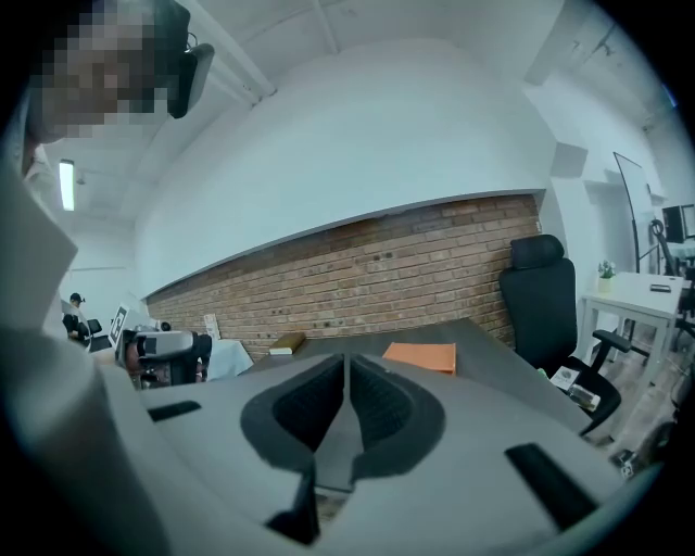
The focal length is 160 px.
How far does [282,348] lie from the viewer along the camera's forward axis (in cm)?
86.1

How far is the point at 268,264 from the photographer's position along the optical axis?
1095 mm

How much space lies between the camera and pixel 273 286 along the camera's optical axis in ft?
3.61

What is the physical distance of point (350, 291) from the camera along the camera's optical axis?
968 mm

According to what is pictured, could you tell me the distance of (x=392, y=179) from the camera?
74.0cm

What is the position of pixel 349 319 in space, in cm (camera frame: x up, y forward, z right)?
(-27.6, 98.0, 1.3)

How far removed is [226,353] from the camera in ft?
3.46

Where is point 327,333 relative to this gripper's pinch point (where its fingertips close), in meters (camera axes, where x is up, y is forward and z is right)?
(-0.331, 0.916, -0.121)

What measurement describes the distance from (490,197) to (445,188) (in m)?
0.36

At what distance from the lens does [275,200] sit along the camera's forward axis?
896 millimetres

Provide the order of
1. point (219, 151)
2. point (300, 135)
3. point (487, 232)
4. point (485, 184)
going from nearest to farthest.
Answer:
point (485, 184), point (487, 232), point (300, 135), point (219, 151)

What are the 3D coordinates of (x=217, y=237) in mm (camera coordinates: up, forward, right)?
(286, 1035, -982)

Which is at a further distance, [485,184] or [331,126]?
[331,126]

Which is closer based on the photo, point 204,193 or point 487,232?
point 487,232

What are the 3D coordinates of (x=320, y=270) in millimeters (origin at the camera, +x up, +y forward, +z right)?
(25, 1005, -163)

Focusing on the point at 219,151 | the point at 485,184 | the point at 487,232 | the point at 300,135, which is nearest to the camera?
the point at 485,184

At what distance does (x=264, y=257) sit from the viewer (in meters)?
1.10

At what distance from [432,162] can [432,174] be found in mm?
72

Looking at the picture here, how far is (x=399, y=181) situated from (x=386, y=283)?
1.804ft

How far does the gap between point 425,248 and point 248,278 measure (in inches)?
49.19

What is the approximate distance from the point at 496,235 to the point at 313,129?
1.28m

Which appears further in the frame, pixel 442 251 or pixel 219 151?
pixel 219 151

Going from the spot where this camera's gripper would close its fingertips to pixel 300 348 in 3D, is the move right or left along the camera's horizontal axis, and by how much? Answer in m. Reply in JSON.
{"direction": "left", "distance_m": 0.275}

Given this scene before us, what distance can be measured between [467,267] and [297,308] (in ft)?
3.55

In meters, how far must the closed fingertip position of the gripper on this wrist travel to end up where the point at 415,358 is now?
0.51

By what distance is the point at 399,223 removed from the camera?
0.87 metres

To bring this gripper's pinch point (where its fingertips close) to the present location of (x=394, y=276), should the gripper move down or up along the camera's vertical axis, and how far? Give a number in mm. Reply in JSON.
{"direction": "up", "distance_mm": 45}
